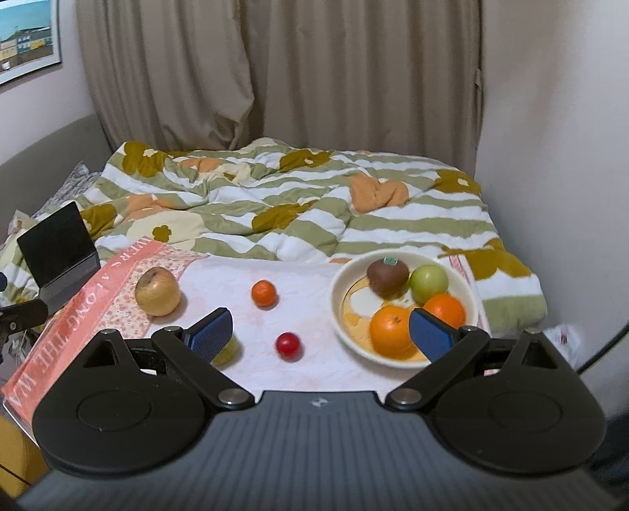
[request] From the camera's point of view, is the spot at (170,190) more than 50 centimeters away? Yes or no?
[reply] yes
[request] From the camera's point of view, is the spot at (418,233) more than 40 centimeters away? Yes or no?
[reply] yes
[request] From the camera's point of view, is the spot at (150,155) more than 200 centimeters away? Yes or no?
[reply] no
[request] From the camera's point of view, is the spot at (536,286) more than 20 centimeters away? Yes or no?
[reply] yes
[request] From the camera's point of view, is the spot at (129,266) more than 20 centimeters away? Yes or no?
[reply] yes
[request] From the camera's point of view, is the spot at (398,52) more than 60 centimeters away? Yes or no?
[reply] yes
